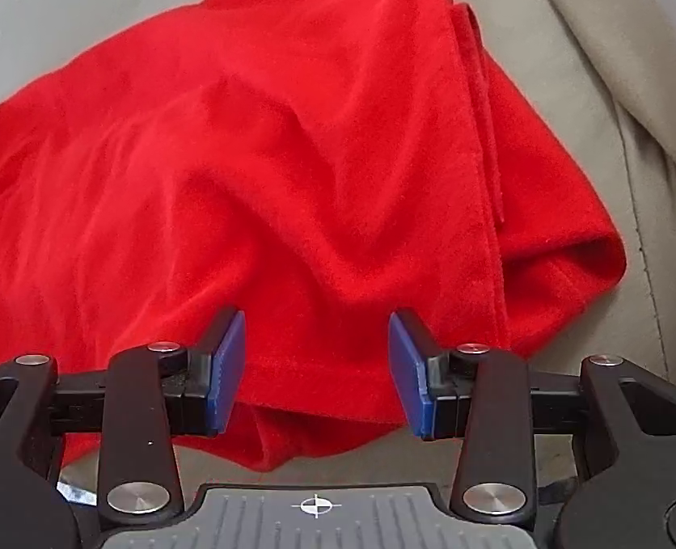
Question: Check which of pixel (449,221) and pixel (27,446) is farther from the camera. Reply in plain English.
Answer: Between pixel (449,221) and pixel (27,446), the more distant from the lens is pixel (449,221).

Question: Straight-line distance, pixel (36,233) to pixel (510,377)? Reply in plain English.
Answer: From pixel (36,233) to pixel (510,377) it is 28.5 centimeters.

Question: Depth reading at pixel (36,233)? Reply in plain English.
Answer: Looking through the camera, pixel (36,233) is about 30.1 centimeters away.

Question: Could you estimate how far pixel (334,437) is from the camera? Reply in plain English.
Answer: The z-distance from the camera to pixel (334,437) is 20.4 centimeters.

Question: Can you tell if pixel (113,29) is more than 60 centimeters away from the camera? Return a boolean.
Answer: false

